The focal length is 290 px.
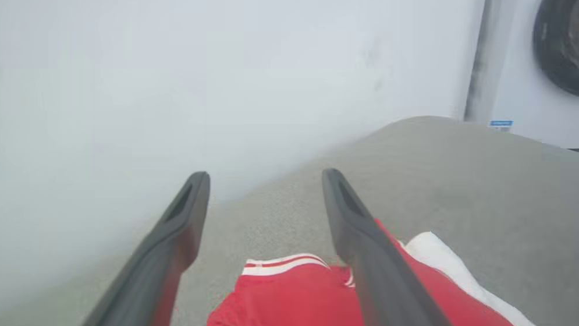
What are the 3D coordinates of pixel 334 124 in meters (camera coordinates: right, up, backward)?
(0.115, 0.100, -0.728)

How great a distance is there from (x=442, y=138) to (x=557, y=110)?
84.2 cm

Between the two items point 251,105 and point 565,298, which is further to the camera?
point 251,105

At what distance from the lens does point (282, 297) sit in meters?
0.236

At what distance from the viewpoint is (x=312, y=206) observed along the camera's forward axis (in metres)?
0.410

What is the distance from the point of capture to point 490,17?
37.83 inches

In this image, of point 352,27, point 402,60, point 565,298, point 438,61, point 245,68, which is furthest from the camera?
point 438,61

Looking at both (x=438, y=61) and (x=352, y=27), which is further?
(x=438, y=61)

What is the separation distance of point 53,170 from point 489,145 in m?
0.745

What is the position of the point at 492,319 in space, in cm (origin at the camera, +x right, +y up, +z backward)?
(14.9, -11.6, -20.9)

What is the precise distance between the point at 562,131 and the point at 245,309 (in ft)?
4.513

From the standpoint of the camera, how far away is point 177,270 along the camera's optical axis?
0.247ft

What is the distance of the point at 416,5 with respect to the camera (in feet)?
2.481

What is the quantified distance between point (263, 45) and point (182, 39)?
0.157 meters

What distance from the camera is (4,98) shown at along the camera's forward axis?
35.8cm

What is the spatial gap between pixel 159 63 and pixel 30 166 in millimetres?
250

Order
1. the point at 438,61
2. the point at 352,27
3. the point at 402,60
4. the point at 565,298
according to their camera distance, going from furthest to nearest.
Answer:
the point at 438,61, the point at 402,60, the point at 352,27, the point at 565,298

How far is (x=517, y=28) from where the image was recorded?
3.087 feet

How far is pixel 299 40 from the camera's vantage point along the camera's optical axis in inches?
23.26

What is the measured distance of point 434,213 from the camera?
0.370m

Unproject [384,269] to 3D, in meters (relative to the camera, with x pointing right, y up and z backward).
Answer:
(0.022, -0.025, -0.067)

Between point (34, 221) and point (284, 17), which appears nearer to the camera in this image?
point (34, 221)

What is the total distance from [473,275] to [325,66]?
506mm
